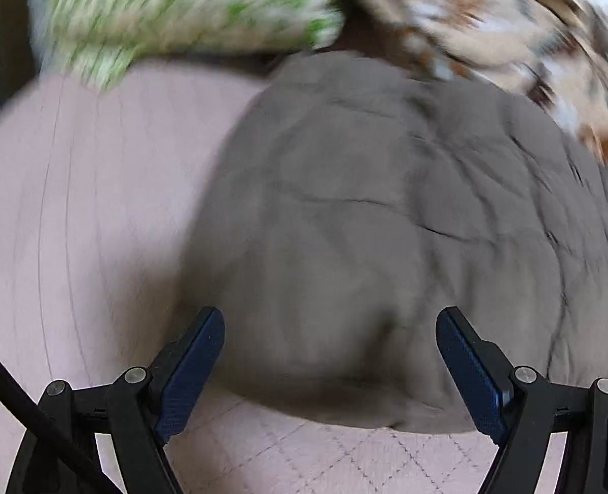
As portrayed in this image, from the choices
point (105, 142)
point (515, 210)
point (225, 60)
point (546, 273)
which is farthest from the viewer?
point (225, 60)

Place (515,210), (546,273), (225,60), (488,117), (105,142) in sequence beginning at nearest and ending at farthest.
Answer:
(546,273) < (515,210) < (488,117) < (105,142) < (225,60)

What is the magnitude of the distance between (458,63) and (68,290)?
48.2cm

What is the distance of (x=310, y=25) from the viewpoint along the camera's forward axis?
0.887 ft

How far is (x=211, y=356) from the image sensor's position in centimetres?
10.0

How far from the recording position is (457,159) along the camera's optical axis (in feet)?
0.646

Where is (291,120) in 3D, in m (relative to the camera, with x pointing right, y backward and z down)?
(-0.010, -0.213, -0.091)

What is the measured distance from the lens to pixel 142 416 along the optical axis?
0.059 metres

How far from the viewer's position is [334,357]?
0.469ft

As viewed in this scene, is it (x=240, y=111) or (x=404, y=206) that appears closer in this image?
(x=404, y=206)

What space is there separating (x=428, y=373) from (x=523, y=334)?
0.059 meters

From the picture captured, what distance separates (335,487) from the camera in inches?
6.33

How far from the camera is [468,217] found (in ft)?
0.572

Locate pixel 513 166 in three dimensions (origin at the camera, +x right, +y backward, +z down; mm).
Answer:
(157, -191, -59)

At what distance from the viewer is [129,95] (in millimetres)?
345

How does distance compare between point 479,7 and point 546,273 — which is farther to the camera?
point 479,7

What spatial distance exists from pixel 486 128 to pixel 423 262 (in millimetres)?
146

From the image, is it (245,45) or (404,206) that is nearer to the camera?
(404,206)

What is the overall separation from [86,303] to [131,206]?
0.329 ft

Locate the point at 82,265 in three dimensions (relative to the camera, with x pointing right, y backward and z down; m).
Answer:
(-0.187, -0.215, 0.019)

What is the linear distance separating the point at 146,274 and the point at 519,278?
25.9cm

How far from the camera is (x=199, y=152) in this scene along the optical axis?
0.307 meters

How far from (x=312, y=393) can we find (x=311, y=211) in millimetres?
100
